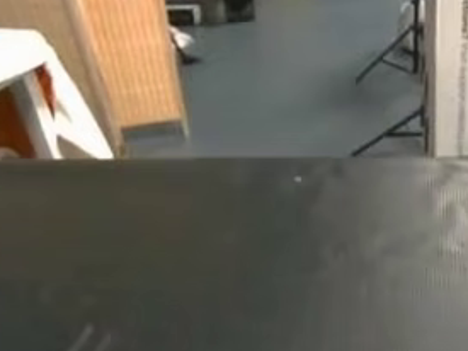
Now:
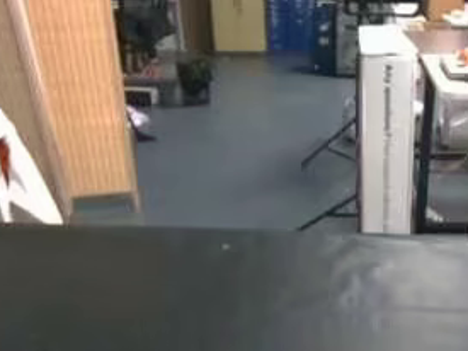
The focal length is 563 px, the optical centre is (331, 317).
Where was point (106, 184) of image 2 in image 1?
[153, 112]
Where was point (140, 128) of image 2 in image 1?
[185, 50]
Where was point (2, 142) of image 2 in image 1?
[43, 69]
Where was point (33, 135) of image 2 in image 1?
[75, 61]
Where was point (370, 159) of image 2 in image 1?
[444, 69]
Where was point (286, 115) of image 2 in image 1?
[337, 26]
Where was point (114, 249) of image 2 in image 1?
[170, 187]
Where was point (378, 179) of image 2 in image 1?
[453, 91]
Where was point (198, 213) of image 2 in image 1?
[249, 139]
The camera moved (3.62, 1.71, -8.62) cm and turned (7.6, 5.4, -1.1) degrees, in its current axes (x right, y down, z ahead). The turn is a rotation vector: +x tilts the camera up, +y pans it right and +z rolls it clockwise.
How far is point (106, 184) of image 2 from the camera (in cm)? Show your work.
Match in image 1: (153, 112)
Lens distortion: small
With the camera's turn undone = (153, 112) rotated by (-7.6, -5.4, 1.1) degrees = (104, 184)
Disparity in x = 104 - 106 = -2 px, too small to triangulate
Depth by eye ≈ 266.6 cm
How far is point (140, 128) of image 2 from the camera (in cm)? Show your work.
Match in image 1: (185, 50)
Lens distortion: small
With the camera's turn undone = (185, 50) rotated by (-7.6, -5.4, 1.1) degrees = (140, 127)
Disparity in y = 127 - 128 = -1 px, too small to triangulate
Depth by eye ≈ 399.6 cm
